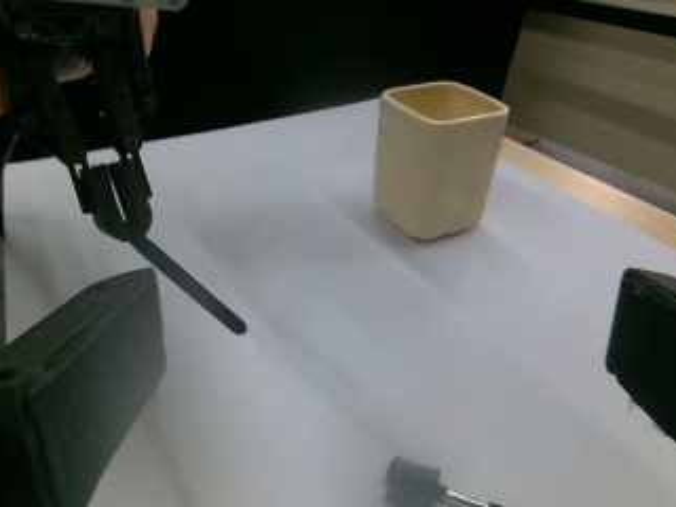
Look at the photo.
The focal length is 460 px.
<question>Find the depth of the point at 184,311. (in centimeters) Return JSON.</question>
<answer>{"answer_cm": 32.5}</answer>
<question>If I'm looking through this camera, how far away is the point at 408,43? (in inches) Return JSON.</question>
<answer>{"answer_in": 40.3}</answer>
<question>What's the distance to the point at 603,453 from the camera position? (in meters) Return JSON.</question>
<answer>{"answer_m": 0.243}</answer>
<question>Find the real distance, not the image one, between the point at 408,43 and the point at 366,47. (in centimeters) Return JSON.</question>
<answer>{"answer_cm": 12.3}</answer>
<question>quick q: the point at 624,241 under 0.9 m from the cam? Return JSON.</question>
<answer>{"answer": true}</answer>
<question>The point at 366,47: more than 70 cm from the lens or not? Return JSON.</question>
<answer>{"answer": true}</answer>
